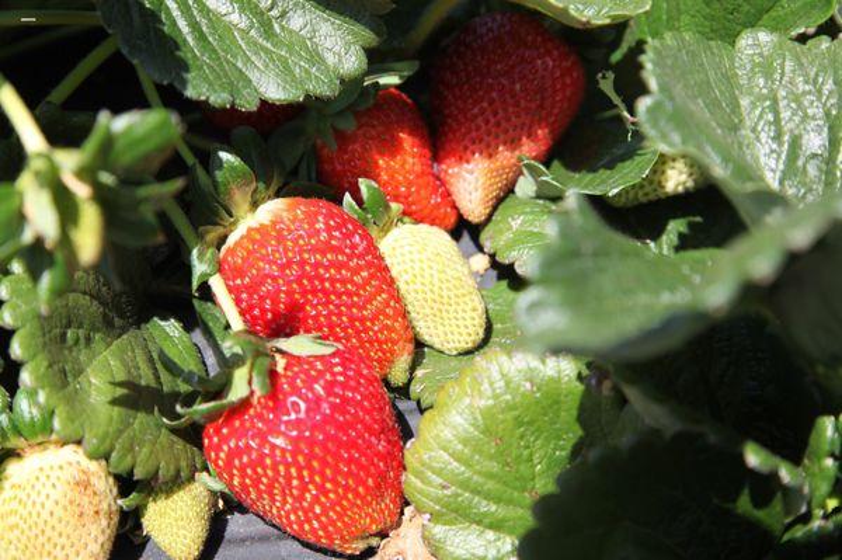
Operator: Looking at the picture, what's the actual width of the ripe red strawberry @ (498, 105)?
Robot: 1.2 in.
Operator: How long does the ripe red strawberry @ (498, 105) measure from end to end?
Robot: 1.8 in.
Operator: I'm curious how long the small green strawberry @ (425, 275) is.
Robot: 1.7 in.
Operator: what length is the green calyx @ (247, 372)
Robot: 1.3 in.
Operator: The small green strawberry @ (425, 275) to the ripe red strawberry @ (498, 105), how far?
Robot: 1.7 in.
